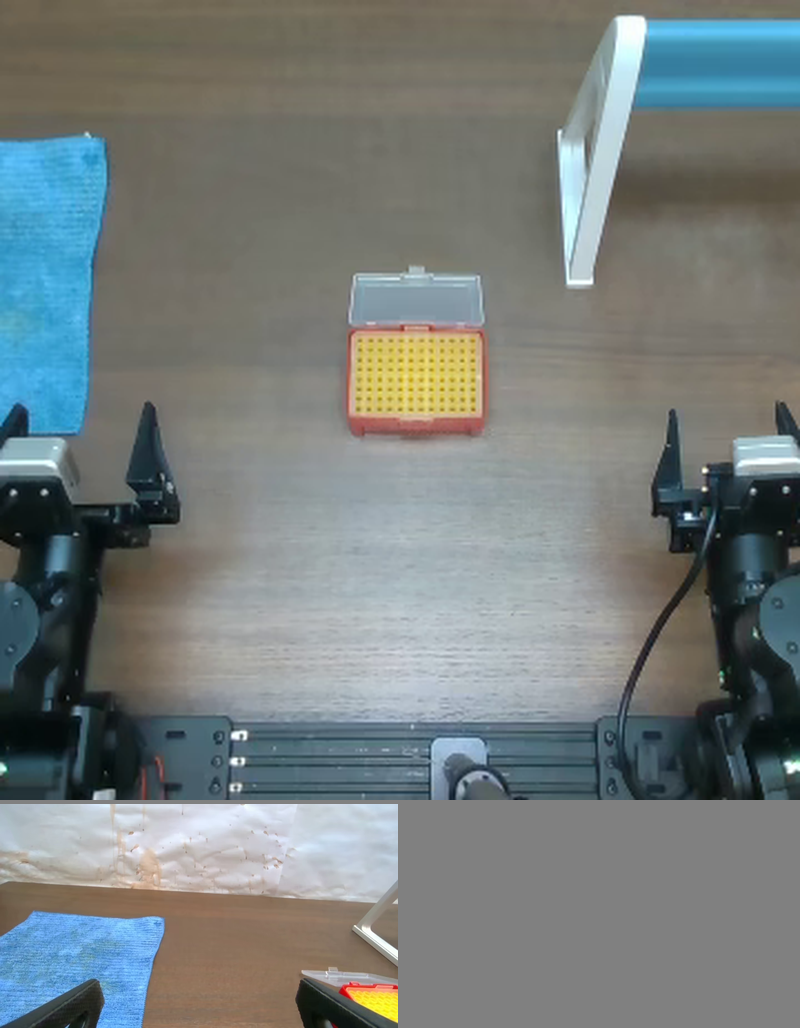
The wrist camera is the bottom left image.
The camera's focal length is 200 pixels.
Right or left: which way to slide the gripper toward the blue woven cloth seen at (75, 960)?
left
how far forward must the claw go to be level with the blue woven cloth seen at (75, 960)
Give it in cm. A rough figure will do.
18
